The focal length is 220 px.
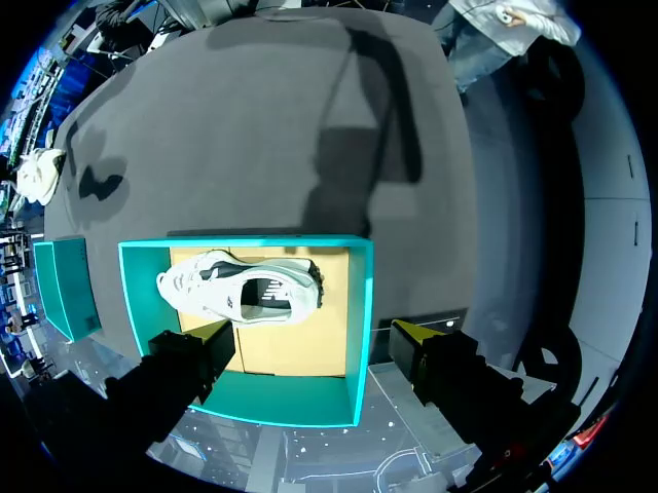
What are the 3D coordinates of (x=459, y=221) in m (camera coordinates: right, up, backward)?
(0.274, 0.049, -0.373)

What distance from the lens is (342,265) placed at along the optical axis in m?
0.370

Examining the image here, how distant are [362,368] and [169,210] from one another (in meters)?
0.446

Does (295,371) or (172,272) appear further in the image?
(295,371)

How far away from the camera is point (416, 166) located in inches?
14.22

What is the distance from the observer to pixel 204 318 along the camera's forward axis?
0.376 meters

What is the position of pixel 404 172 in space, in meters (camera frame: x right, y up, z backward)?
(0.150, 0.135, -0.362)

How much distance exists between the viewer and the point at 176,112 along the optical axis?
0.337 m

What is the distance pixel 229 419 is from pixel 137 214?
0.574 m

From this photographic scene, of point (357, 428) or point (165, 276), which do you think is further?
point (357, 428)

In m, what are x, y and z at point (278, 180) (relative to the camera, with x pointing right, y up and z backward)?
(-0.076, 0.114, -0.360)

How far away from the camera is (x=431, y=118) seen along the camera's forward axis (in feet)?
1.149

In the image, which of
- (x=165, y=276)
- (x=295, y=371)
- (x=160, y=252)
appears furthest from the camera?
(x=295, y=371)

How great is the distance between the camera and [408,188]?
0.365 metres

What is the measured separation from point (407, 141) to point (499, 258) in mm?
339

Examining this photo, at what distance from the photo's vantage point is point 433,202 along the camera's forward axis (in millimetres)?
368

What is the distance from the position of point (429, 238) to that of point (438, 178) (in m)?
0.120

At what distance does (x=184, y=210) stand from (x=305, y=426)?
1.470 ft

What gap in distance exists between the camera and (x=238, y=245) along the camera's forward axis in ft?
0.755

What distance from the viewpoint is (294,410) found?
0.294 meters

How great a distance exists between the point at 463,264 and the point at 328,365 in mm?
343

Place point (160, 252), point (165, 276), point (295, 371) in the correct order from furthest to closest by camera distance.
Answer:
point (295, 371), point (160, 252), point (165, 276)
